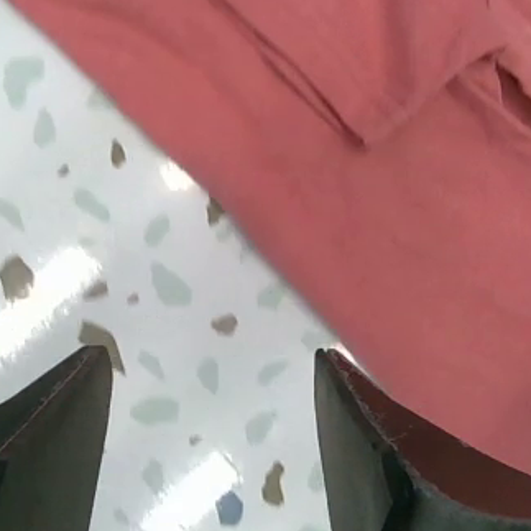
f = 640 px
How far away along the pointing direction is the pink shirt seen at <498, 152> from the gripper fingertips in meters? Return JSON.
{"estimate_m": 0.140}
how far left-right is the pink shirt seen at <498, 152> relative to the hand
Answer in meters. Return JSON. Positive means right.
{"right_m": 0.121}
